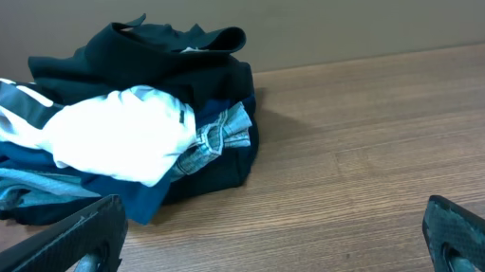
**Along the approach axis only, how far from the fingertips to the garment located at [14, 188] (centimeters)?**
I'd say 16.6 centimeters.

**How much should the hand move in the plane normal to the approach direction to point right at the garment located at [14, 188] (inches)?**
In the tool frame, pointing the fingers straight at the garment located at [14, 188] calls for a shift of 10.4 inches left and 5.6 inches down.

